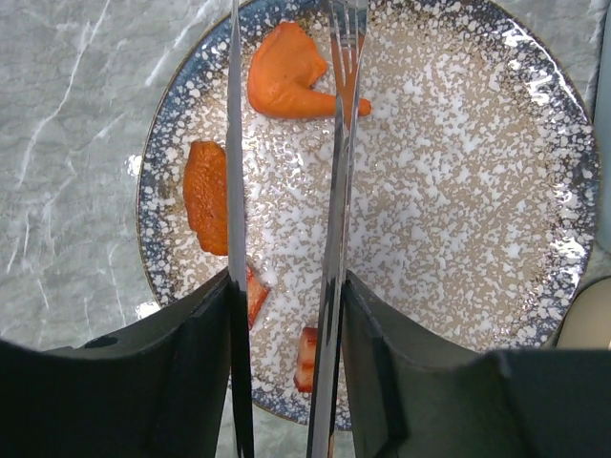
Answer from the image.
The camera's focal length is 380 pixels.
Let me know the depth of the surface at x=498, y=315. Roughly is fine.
~24 cm
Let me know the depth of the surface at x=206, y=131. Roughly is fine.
~22 cm
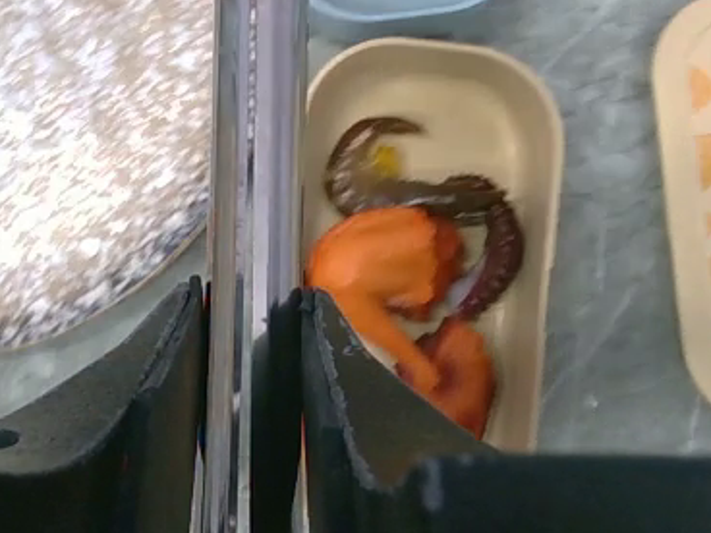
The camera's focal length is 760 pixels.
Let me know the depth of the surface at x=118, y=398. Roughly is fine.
~9 cm
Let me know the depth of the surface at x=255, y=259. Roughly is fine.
~13 cm
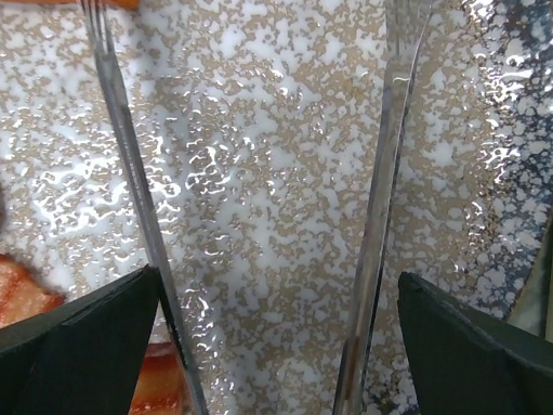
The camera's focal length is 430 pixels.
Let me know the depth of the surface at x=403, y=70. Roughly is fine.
~16 cm
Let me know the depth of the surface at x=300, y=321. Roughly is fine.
~17 cm
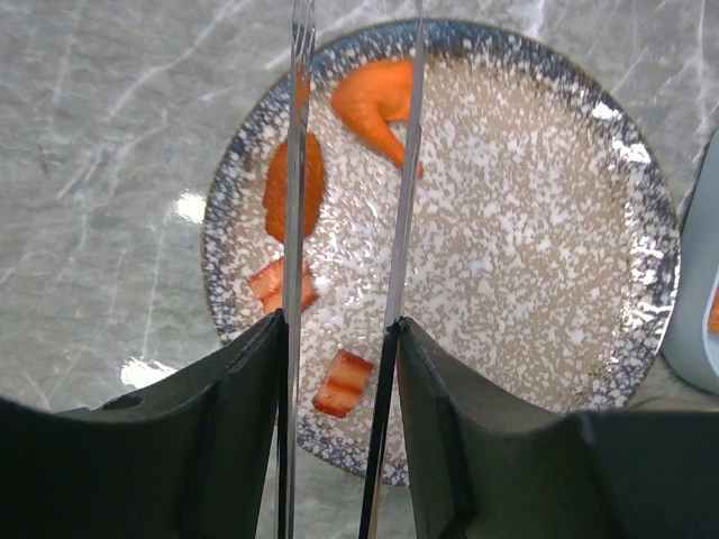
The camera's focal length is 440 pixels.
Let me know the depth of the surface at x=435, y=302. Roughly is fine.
~26 cm
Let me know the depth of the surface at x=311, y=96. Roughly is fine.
~26 cm
